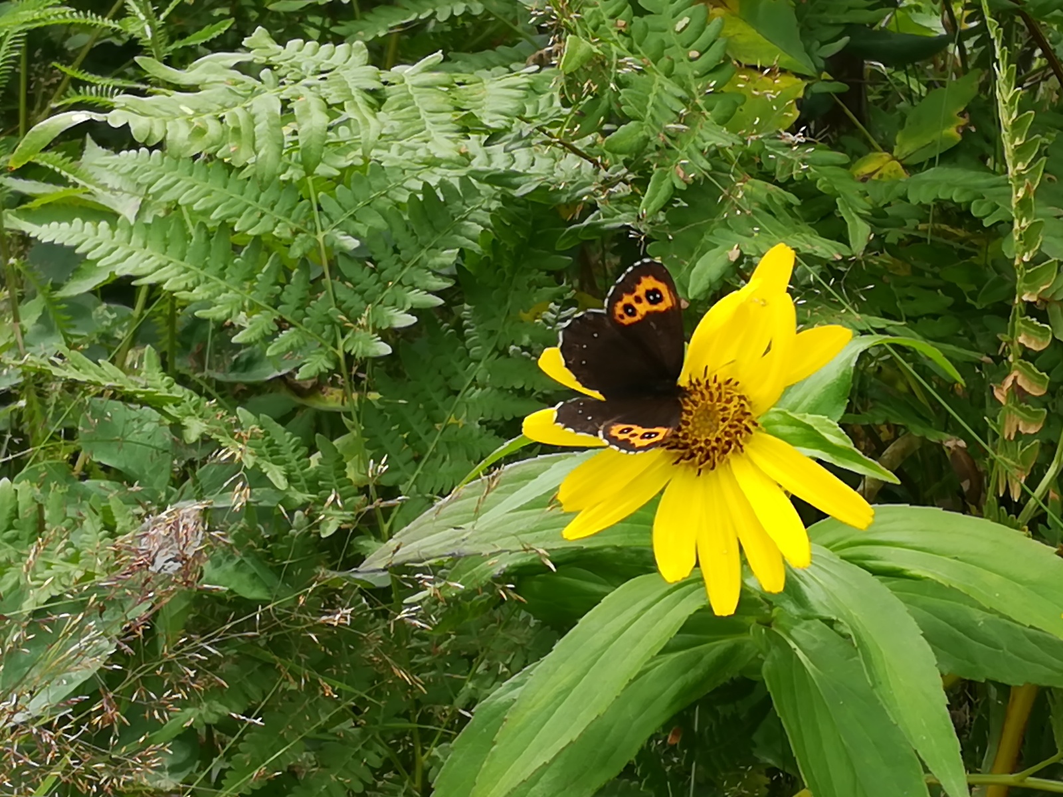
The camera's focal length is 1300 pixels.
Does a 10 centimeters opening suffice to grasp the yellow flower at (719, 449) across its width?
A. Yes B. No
A.
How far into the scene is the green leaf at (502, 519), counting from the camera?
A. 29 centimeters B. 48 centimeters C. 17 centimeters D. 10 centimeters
A.
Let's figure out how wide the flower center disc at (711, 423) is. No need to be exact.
2 centimeters.
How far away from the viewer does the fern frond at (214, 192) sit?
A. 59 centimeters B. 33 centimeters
B.
